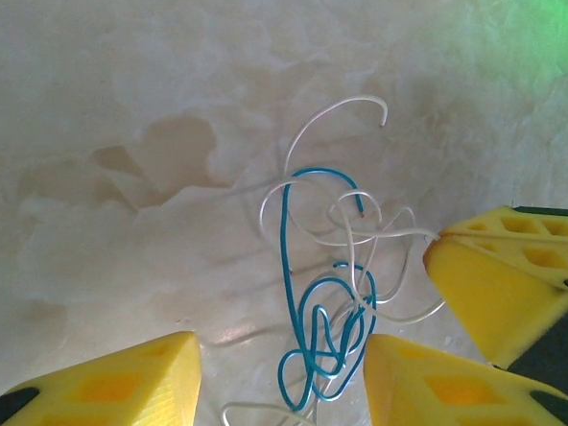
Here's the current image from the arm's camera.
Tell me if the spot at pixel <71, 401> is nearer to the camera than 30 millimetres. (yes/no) No
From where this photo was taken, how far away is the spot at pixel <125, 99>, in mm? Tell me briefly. The depth is 112 millimetres.
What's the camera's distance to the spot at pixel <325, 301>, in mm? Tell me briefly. It's roughly 170 millimetres from the lens.
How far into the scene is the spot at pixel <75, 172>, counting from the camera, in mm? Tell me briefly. Close to 105 millimetres.
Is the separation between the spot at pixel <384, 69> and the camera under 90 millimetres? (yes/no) No
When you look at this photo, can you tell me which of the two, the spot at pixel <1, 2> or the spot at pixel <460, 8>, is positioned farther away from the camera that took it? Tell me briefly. I'd go with the spot at pixel <460, 8>.
